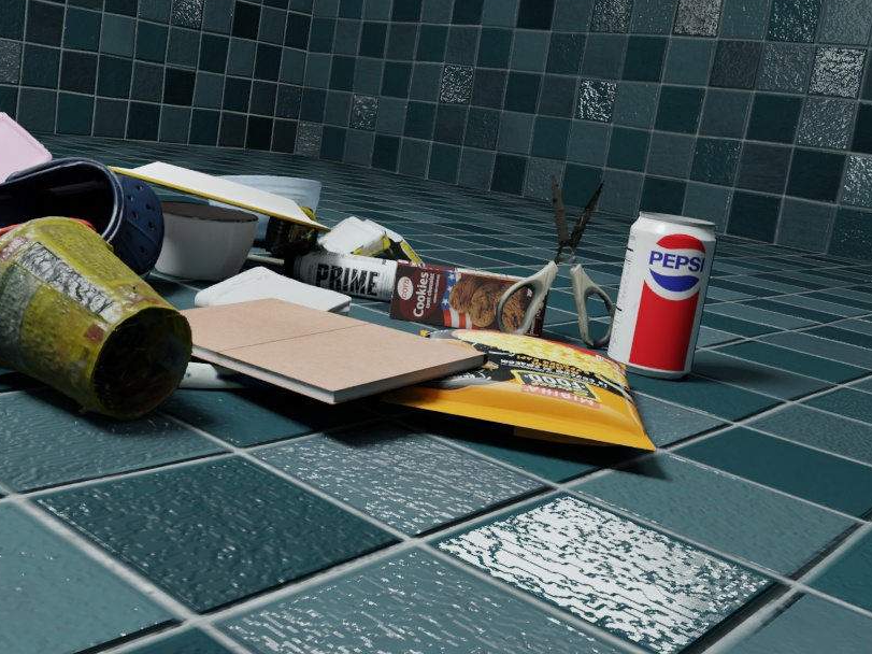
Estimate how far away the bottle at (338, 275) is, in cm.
100.2
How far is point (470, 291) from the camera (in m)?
0.91
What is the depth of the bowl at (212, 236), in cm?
99.9
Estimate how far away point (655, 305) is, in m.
0.80
